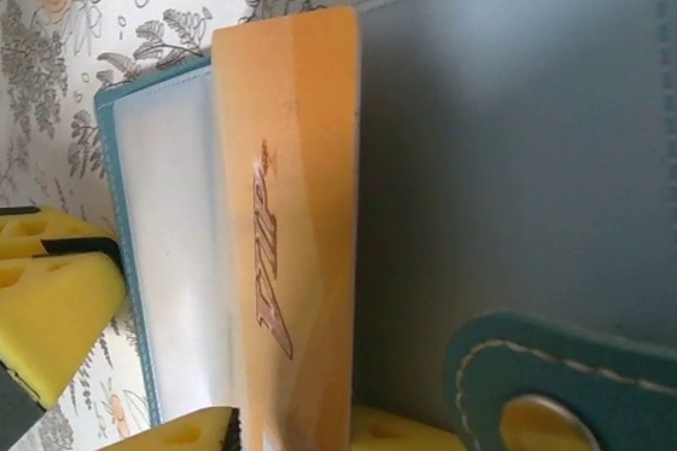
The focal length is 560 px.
In a right-to-left scan of the image, is the strap located at [652, 403] met before or after the midpoint? -> before
If paper is unrolled rightward across the image from beyond both, which of the orange credit card located at [285, 70] or the strap located at [652, 403] vanishes under it first? -> the orange credit card
When handing tools across in bottom-to-top image order, which of the orange credit card located at [285, 70] or the strap located at [652, 403] passes over last? -> the orange credit card
If this image were a map with north pointing down, which of the orange credit card located at [285, 70] or the strap located at [652, 403] would lie further north? -> the strap
